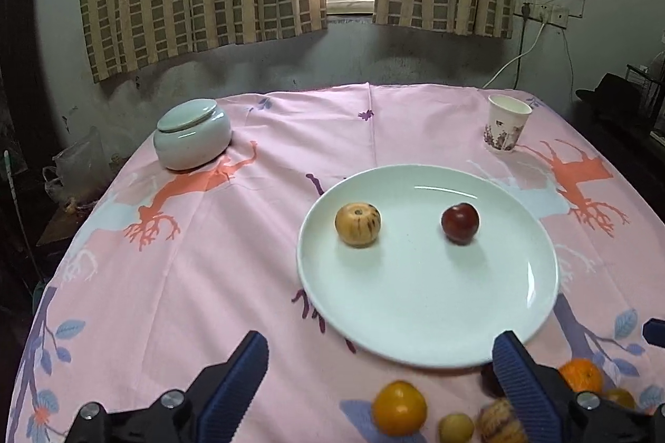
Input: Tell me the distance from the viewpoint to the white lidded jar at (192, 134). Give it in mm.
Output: Maybe 413 mm.
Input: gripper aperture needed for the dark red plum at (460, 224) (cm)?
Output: 4.0 cm, roughly.
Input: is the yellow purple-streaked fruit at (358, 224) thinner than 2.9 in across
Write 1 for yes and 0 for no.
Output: 1
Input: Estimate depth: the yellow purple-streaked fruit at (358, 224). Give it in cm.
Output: Roughly 31.1 cm from the viewpoint.
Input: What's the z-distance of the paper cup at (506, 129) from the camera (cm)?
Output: Maybe 44.6 cm.
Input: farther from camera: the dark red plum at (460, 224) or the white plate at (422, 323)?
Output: The dark red plum lies farther out.
